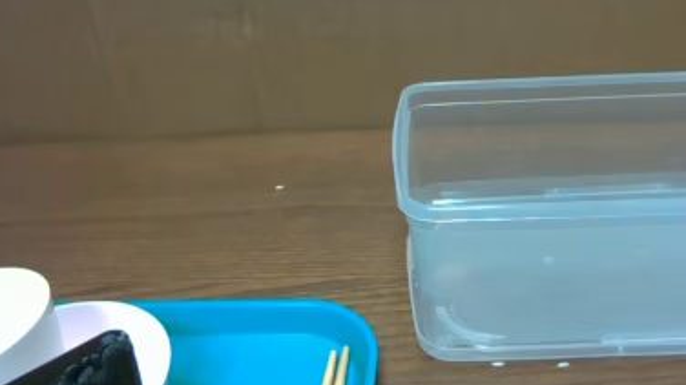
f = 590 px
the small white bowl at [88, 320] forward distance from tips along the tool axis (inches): 7
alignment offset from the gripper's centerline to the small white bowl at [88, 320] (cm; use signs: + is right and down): -17, 14
